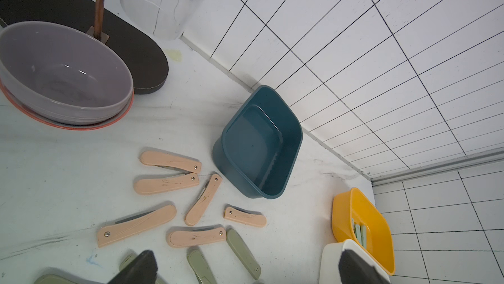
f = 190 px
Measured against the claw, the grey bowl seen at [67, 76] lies left.
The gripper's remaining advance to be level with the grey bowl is 19 cm.
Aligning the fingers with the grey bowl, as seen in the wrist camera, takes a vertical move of 6 cm up.
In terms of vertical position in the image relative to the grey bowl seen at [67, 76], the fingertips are further down.
